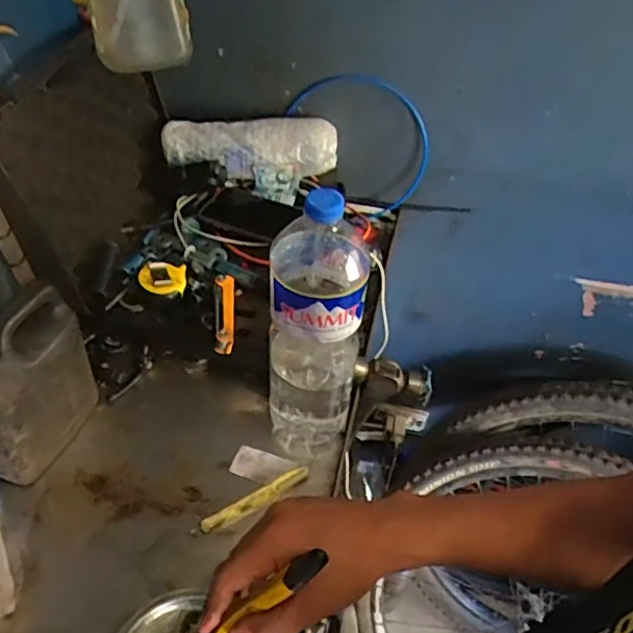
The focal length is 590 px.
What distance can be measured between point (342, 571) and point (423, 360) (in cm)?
83.8

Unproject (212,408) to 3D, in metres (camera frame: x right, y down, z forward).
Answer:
(-0.122, 0.108, 0.689)

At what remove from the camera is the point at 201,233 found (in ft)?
2.60

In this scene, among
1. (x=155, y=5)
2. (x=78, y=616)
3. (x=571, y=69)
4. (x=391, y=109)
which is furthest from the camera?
(x=391, y=109)

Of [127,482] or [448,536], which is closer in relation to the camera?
[448,536]

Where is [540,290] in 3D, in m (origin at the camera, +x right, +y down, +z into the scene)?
(0.387, -0.044, 1.010)

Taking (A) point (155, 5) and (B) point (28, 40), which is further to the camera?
(B) point (28, 40)

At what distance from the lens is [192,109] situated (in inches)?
37.33

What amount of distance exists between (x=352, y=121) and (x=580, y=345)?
58.8 cm

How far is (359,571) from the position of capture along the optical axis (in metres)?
0.41

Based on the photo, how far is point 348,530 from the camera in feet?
1.35

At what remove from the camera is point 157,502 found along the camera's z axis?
0.61 meters

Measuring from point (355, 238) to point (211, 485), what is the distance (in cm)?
30.7

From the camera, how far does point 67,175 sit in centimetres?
70.8

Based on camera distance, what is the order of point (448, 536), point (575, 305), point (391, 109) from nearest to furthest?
point (448, 536) < point (391, 109) < point (575, 305)

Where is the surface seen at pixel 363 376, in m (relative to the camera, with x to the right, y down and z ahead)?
(0.056, 0.071, 0.693)

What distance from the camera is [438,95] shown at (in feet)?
3.36

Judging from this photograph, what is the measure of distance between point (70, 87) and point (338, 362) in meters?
0.44

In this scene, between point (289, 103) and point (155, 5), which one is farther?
point (289, 103)

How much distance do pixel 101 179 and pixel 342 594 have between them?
0.61m

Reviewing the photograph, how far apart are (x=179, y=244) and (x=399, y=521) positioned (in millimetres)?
504

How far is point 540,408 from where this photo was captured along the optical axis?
102.1 centimetres

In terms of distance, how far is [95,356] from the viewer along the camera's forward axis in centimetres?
73.2
